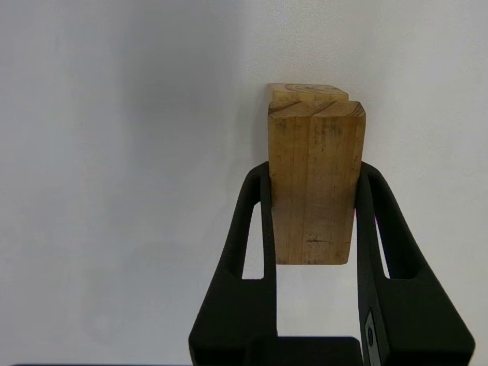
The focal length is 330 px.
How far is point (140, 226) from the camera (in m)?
0.194
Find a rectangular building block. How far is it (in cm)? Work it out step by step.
Position in the image: (313, 186)
Edge pixels: (269, 173), (359, 175)
Size in pixels = √((359 − 269)² + (175 − 173)²) = 90 px
True size ≈ 3.7 cm
Distance from the camera = focal length × true size ÷ size in pixels = 330 × 3.7 ÷ 90 = 13.6 cm
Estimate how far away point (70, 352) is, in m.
0.217
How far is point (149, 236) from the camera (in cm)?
19.7
